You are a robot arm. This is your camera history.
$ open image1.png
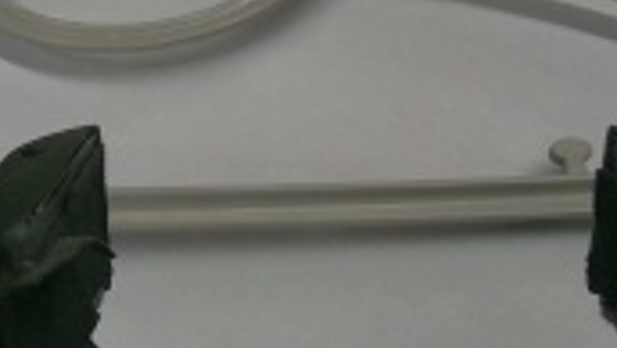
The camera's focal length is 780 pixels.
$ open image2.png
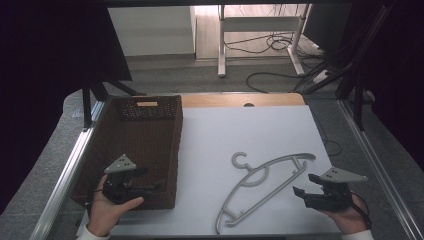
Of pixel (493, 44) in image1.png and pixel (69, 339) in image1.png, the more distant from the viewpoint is pixel (493, 44) in image1.png.
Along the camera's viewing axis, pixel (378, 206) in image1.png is 195 mm out.
